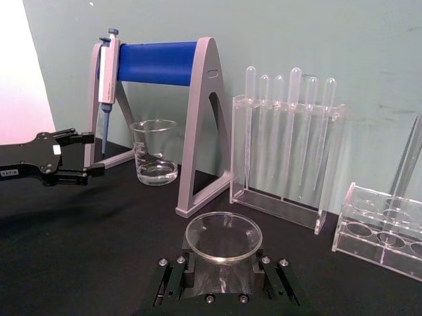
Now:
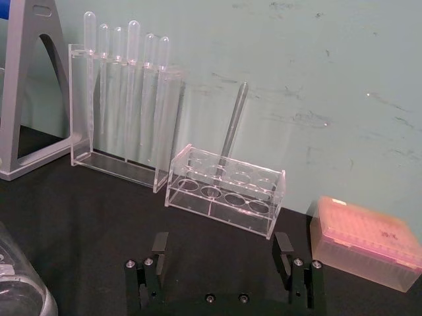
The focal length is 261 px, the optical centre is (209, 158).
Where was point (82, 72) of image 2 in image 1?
[241, 119]
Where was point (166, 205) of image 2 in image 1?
[333, 249]
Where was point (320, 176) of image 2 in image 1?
out of view
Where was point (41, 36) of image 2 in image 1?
[210, 94]
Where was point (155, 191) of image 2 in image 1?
[316, 233]
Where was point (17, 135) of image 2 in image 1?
[193, 179]
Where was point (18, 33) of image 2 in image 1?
[197, 96]
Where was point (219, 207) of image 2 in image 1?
[400, 257]
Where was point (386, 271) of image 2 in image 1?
out of view
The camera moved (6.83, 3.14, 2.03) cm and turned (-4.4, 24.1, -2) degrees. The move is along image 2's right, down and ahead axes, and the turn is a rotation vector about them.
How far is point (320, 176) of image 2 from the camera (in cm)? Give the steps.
Same point in image 1: out of view, so can't triangulate
Depth ≈ 40.0 cm
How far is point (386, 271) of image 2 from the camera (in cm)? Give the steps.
Same point in image 1: out of view, so can't triangulate
Depth ≈ 30.8 cm
